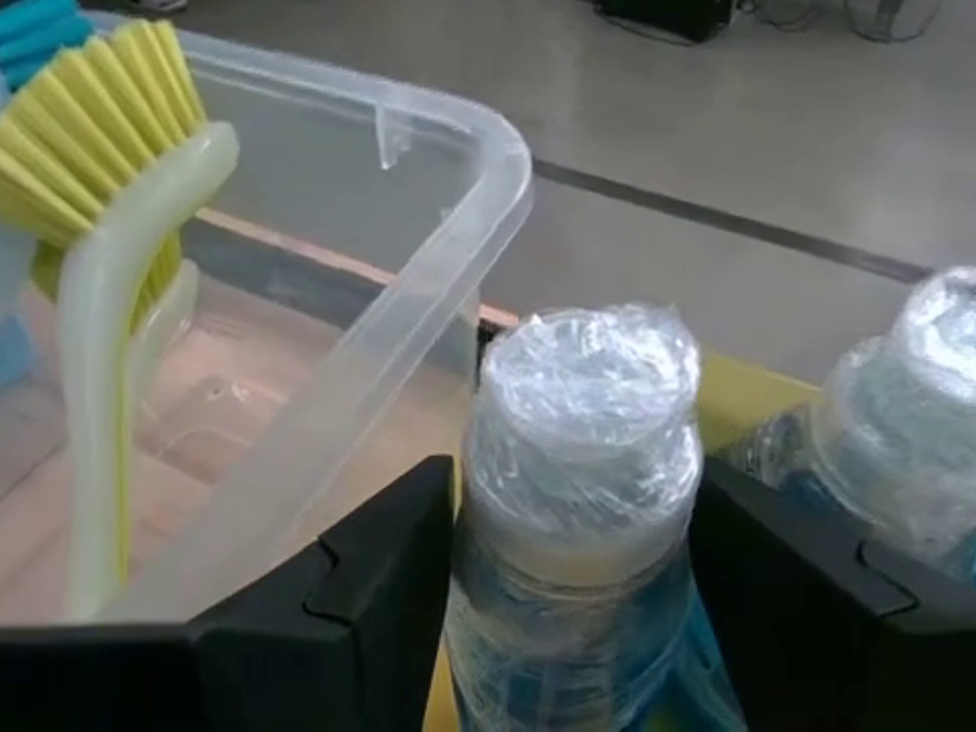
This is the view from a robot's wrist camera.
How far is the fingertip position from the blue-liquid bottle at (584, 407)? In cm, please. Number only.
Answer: 2.7
